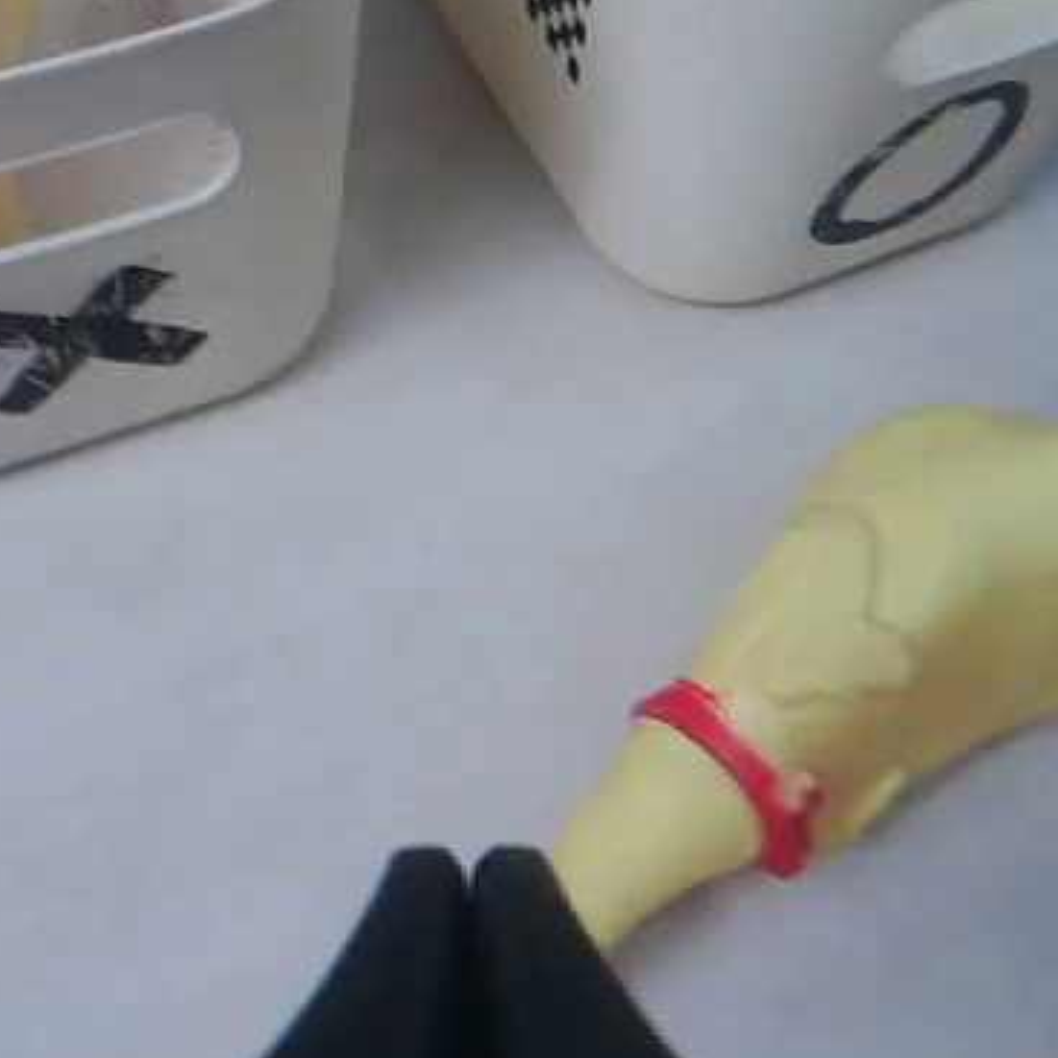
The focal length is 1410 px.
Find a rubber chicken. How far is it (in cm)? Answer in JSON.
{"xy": [975, 575], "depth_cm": 30.2}
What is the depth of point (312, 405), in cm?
40.9
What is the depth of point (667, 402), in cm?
41.9
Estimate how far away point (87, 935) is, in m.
0.333
